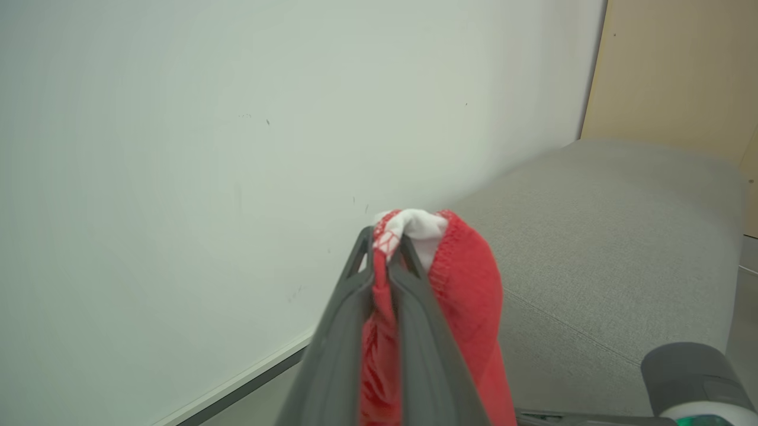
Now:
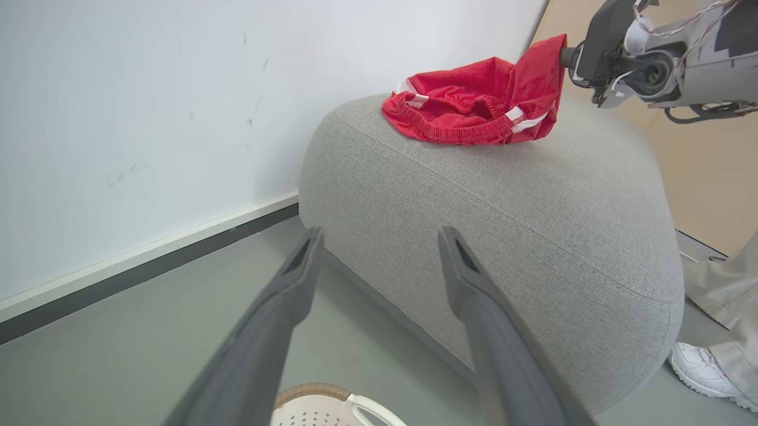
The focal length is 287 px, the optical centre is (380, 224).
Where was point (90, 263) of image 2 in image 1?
[274, 349]
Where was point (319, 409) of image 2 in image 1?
out of view
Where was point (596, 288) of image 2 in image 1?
[613, 362]
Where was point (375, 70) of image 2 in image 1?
[438, 184]
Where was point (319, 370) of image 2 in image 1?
out of view
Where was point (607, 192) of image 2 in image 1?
[629, 277]
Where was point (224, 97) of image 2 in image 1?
[342, 237]
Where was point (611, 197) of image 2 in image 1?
[632, 282]
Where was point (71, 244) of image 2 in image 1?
[265, 339]
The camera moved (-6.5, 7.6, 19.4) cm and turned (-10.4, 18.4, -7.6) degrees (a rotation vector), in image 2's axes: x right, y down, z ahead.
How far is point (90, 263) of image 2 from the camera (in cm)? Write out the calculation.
In image 1: (274, 349)
Lens distortion: too large to triangulate
Depth by eye ≈ 38.8 cm
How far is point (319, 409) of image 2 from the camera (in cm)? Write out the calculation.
In image 1: out of view, so can't triangulate
Depth by eye ≈ 30.4 cm
